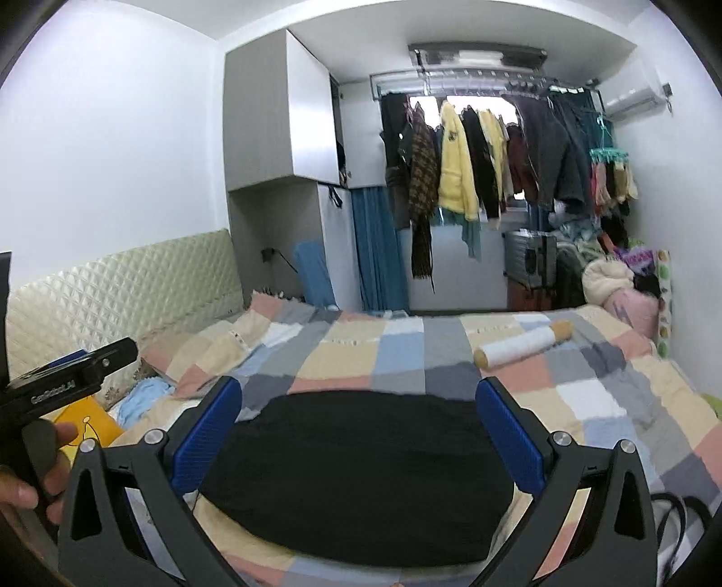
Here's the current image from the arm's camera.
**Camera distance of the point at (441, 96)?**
~186.4 centimetres.

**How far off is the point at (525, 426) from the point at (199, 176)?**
~172.7 centimetres.

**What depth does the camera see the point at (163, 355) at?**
~87.1 centimetres.

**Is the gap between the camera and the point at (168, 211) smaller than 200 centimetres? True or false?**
True.

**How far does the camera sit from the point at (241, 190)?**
~151.2 centimetres.

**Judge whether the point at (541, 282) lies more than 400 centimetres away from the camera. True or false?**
False.

